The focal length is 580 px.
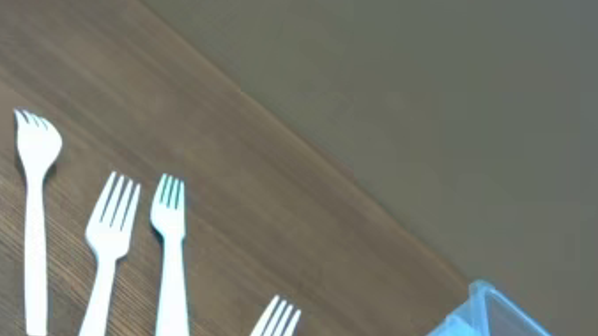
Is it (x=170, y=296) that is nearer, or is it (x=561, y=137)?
(x=170, y=296)

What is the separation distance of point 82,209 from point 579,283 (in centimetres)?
54.0

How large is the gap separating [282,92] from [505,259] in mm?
306

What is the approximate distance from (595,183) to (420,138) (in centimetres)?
17.4

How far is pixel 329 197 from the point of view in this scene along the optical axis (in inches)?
23.26

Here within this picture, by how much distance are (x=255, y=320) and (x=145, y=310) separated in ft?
0.277

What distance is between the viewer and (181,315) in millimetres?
327

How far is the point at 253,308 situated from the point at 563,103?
0.371 metres

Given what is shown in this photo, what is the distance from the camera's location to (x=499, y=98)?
1.914 ft

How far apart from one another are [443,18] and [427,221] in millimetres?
221

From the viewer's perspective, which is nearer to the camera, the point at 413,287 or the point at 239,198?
the point at 239,198

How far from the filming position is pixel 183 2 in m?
0.608

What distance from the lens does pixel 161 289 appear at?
0.333m

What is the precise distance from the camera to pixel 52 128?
353 mm

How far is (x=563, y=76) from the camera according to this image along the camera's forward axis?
1.846 feet

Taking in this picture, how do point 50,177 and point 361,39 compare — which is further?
point 361,39

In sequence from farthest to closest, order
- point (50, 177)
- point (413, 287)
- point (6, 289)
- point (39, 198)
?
point (413, 287) > point (50, 177) > point (39, 198) > point (6, 289)

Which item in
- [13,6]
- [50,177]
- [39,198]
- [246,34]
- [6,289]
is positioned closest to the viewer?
[6,289]

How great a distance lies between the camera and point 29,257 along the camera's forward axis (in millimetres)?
285

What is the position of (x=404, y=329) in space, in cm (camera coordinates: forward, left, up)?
(50.2, -8.9, -14.0)

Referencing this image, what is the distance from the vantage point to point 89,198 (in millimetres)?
351

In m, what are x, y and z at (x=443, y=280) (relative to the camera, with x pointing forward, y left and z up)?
(0.631, -0.153, -0.121)

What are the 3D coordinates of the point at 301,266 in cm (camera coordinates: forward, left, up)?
(46.3, -0.1, -7.9)
